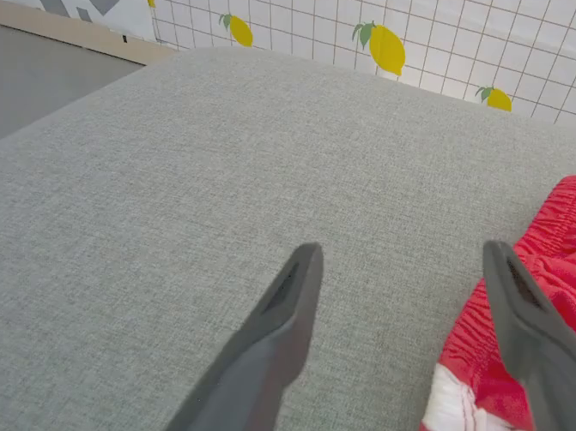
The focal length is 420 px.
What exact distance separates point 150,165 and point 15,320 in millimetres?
117

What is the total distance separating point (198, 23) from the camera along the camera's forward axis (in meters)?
1.039

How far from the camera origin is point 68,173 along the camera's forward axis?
0.936 feet

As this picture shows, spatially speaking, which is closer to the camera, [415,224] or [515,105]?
[415,224]

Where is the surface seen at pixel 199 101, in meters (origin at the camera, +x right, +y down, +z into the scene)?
(-0.068, -0.090, 0.357)

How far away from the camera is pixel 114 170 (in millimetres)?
286

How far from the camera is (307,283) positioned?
3.96 inches

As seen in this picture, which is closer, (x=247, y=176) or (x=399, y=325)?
(x=399, y=325)

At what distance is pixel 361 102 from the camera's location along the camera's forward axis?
357 millimetres

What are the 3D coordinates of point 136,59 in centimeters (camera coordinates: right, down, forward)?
(-37.9, -40.0, 118.9)

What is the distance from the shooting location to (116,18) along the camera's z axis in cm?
114.0

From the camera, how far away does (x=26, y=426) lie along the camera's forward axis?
16.7 centimetres

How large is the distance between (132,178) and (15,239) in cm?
6.6

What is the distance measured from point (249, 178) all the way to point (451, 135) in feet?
0.521

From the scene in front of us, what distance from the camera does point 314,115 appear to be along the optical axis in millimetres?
338

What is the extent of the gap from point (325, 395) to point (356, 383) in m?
0.013

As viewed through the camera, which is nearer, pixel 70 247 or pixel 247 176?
pixel 70 247
